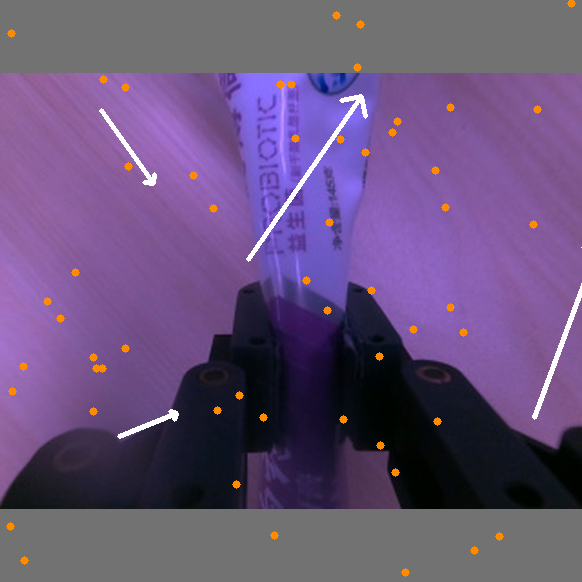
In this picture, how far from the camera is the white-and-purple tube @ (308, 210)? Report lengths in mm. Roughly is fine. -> 76
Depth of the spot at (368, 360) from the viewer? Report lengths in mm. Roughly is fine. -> 77
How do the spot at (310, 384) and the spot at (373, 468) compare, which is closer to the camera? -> spot at (310, 384)
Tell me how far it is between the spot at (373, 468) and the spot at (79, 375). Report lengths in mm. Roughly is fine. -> 102
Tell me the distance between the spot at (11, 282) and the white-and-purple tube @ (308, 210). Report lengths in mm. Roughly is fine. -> 112
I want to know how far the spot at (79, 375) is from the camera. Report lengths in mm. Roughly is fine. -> 129
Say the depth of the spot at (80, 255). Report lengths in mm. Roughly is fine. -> 127
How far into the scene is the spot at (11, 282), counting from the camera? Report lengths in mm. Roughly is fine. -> 128
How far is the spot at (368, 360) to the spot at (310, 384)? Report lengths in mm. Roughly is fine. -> 14
